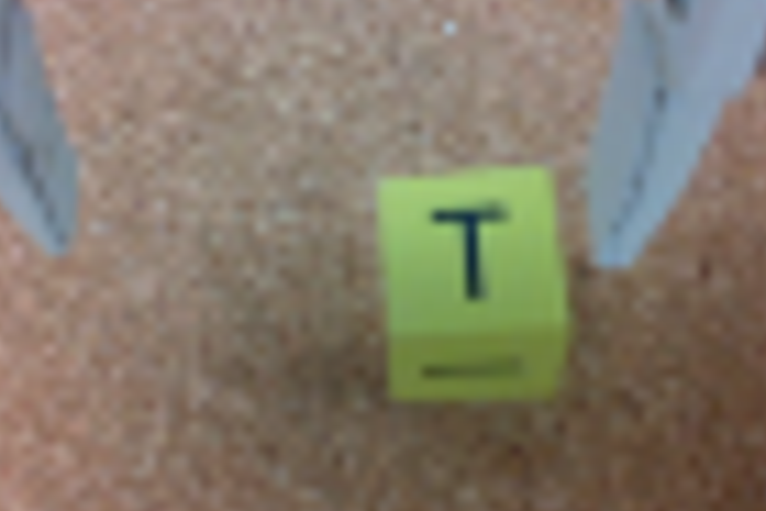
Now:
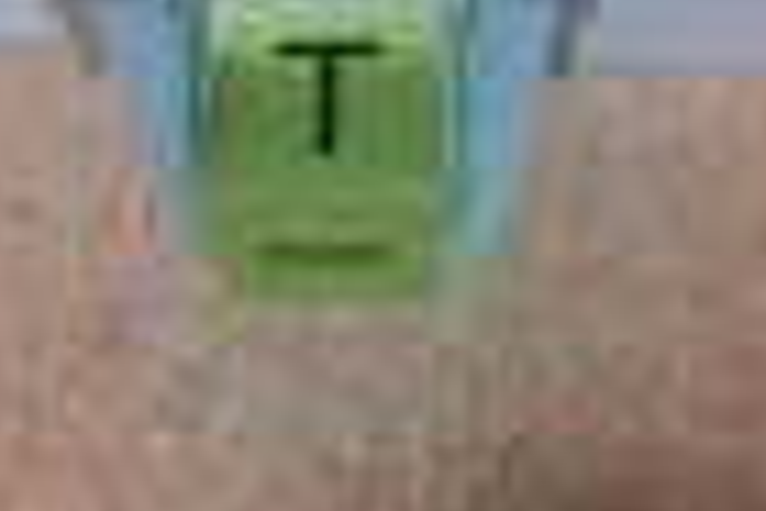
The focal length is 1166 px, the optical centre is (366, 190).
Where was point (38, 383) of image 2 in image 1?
[134, 142]
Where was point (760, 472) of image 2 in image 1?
out of view
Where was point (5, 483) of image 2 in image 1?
[96, 253]
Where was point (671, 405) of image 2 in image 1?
out of view
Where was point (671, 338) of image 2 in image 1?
out of view
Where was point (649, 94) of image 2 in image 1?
out of view
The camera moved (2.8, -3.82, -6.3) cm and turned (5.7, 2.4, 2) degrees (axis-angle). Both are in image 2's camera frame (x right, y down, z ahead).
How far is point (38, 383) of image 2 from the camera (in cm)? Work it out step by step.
Same point in image 1: (134, 142)
Lens distortion: small
Corrected for the turn = (134, 142) rotated by (-5.7, -2.4, -2) degrees = (83, 267)
Shift in y = 267 - 383 = -116 px
Pixels from centre = 267 - 190 = 77 px
Depth = (focal length × move down - pixels from centre × move ahead) / shift = (1166 × (-3.82) - 77 × (-6.3)) / (-116) = (-4454.12 - (-485.1)) / (-116) = -3969.02 / (-116) = 34.2 cm
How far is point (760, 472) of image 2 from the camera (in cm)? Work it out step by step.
Same point in image 1: out of view, so can't triangulate
Depth ≈ 32.2 cm
